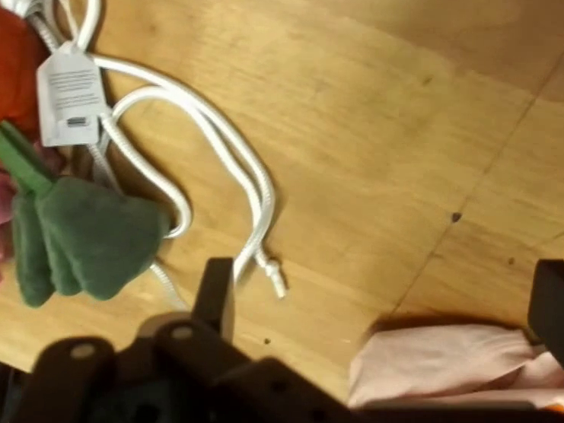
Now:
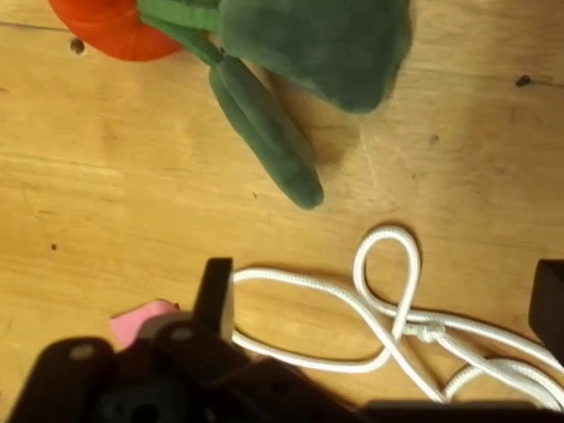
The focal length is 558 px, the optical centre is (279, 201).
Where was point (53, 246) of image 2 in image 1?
out of view
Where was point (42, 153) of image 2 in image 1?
out of view
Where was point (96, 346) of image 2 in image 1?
on the gripper
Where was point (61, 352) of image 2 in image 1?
on the gripper
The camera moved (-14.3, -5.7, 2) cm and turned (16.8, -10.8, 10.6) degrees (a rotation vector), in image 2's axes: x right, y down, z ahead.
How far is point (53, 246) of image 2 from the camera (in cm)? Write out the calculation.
In image 1: out of view, so can't triangulate
Estimated depth ≈ 37.6 cm
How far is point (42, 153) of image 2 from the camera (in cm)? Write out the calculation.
In image 1: out of view, so can't triangulate
Estimated depth ≈ 35.5 cm
